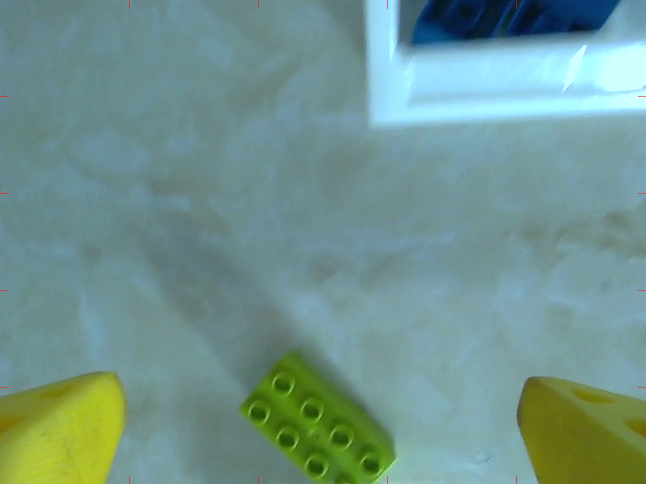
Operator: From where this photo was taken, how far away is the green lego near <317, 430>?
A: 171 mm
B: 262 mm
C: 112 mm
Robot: A
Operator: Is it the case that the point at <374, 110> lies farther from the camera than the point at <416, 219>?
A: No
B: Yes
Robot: A
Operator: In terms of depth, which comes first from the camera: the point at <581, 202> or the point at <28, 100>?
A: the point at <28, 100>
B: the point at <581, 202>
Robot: B
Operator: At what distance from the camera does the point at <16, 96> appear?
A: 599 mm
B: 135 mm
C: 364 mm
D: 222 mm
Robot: D
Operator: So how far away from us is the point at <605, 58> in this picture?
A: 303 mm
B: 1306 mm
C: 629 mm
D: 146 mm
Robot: D
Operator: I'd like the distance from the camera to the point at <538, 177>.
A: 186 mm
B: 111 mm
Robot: A
